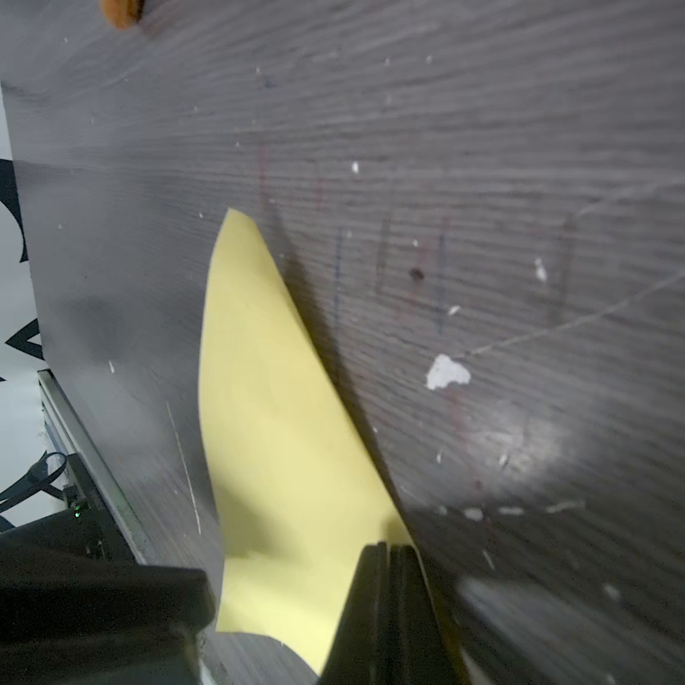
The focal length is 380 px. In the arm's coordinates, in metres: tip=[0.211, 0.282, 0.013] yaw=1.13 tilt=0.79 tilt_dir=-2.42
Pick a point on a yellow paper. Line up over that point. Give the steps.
Yellow paper: at (303, 503)
Where the gripper would land: (409, 557)
Gap right in the picture ≈ -0.035 m
Gap up in the picture ≈ 0.002 m
Picture right, in the arm's axes = (cos(yaw), sin(yaw)) = (cos(1.13), sin(1.13)) = (0.427, 0.904)
Picture up, in the arm's axes = (-sin(yaw), cos(yaw)) = (-0.904, 0.427)
Move = gap right × picture right + gap up × picture up = -0.035 × (0.427, 0.904) + 0.002 × (-0.904, 0.427) = (-0.017, -0.031) m
Target = tip + move = (0.211, 0.282) + (-0.017, -0.031) = (0.194, 0.251) m
Length of the move = √((-0.017)² + (-0.031)²) = 0.035 m
Lined up already (within 0.02 m)? 0.035 ≥ 0.02, so no
